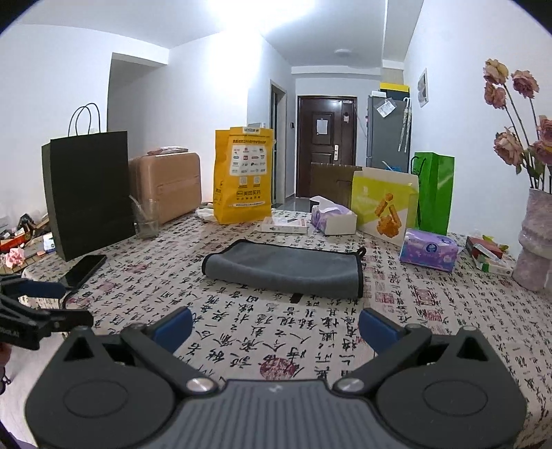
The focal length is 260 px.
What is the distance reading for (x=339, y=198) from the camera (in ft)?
4.797

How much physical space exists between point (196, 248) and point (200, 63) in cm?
338.2

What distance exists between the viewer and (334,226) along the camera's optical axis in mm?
722

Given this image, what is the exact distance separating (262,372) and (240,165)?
61.6 centimetres

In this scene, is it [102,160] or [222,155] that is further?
[222,155]

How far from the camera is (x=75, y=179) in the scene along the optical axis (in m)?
0.492

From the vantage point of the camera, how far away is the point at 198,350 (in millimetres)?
301

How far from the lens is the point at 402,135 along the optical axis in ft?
9.144

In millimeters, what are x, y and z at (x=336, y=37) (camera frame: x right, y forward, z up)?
(833, 2645, 3002)

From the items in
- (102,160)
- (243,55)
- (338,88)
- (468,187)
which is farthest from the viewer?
(338,88)

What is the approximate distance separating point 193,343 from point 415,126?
3144mm

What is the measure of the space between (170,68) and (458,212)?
3923 mm

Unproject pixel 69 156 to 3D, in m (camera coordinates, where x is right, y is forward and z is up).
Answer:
(-0.529, 0.459, 0.234)

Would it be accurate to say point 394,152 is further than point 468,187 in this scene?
Yes

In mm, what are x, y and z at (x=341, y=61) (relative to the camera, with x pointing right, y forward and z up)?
(1133, 3557, 3324)

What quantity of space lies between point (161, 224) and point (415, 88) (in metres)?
2.982

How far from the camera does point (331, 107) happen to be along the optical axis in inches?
176.54

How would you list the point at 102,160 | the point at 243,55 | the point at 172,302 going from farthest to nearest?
the point at 243,55 → the point at 102,160 → the point at 172,302

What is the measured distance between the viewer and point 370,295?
1.417 feet

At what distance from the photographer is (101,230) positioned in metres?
0.602

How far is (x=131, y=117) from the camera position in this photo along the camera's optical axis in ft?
10.706

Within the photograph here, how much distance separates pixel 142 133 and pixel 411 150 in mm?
3874

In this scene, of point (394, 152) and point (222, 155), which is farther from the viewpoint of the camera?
point (394, 152)
